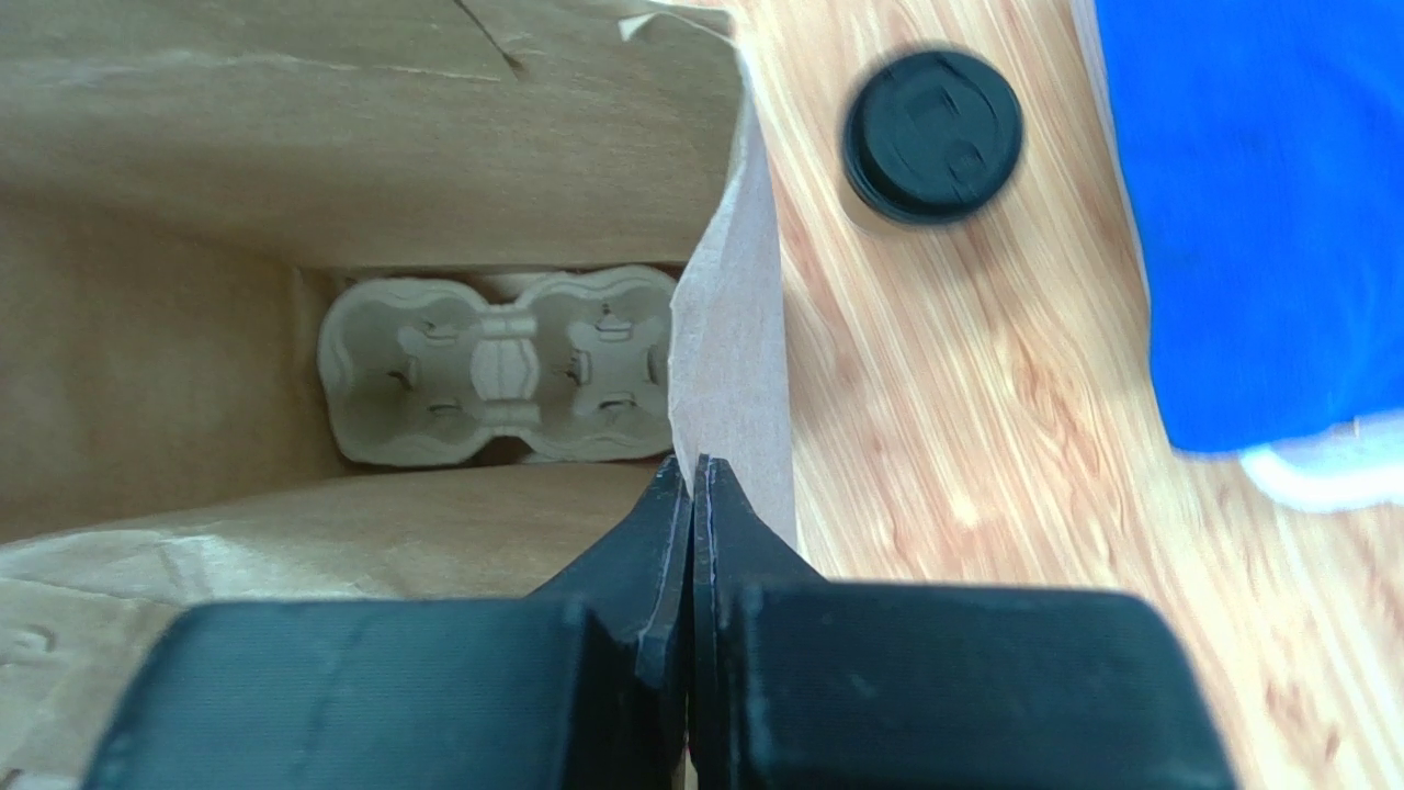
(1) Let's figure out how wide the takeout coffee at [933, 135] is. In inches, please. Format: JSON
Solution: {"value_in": 3.3}
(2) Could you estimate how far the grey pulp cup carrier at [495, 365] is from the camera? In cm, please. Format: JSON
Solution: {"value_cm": 40.8}
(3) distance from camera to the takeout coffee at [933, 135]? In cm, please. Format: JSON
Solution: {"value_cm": 33.1}
